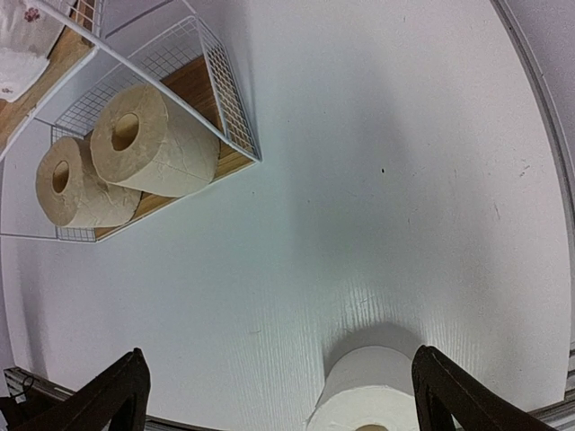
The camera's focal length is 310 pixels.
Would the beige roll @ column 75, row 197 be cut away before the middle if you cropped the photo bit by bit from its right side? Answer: no
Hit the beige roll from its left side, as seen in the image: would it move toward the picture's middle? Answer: yes
